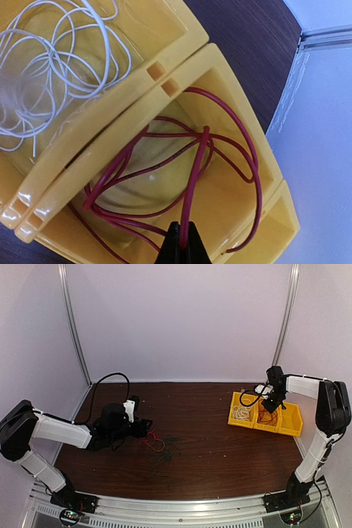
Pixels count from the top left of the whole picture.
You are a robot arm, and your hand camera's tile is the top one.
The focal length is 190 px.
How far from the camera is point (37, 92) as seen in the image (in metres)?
0.112

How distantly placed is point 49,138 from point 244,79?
7.95 inches

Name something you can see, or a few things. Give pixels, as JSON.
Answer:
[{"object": "white cable", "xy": [55, 71]}]

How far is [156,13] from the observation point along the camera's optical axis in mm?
82

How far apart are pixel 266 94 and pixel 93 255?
25.6 centimetres

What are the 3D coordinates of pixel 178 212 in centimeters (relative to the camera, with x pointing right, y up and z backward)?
(-0.1, -7.9, -17.0)

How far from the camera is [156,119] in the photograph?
15.8 centimetres

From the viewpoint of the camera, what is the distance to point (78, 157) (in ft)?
0.227

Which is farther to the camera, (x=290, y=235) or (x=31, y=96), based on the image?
(x=290, y=235)

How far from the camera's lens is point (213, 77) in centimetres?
9.3

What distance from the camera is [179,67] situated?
0.081m

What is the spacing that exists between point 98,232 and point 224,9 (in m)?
0.268

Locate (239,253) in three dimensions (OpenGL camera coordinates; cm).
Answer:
(7.9, -16.1, -20.1)

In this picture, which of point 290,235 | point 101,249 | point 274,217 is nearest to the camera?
point 101,249

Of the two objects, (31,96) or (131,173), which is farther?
(131,173)

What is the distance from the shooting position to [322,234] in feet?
0.503

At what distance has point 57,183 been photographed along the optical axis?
2.54 inches

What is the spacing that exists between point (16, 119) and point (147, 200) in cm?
13.6
